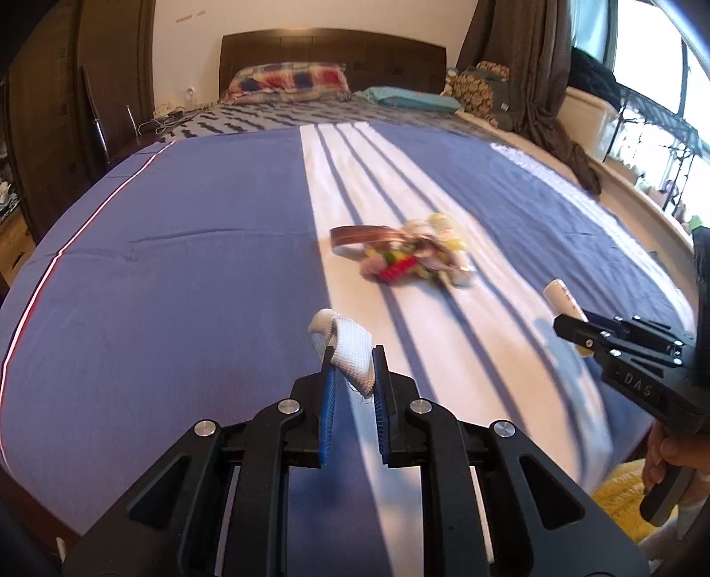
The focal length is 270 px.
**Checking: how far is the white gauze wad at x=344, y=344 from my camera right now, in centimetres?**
10.8 cm.

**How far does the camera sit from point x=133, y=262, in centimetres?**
22.5 cm.

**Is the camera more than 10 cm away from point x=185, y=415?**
Yes.

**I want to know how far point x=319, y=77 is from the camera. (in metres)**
1.078 m.

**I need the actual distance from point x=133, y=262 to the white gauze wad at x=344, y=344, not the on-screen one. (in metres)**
0.269 m.

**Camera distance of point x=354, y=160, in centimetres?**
45.7 cm.

